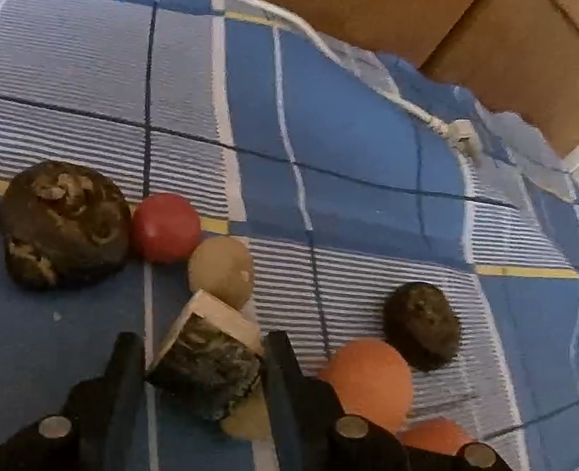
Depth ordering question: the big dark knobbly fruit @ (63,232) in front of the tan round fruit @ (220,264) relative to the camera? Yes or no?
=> yes
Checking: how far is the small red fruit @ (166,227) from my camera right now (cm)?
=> The small red fruit @ (166,227) sits about 14.4 centimeters away.
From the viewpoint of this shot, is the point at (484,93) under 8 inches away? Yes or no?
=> no
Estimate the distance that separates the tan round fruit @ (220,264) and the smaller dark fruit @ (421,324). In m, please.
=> approx 0.100 meters
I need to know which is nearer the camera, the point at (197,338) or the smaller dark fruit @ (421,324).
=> I'd say the point at (197,338).
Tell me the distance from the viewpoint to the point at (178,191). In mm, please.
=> Roughly 178 millimeters.
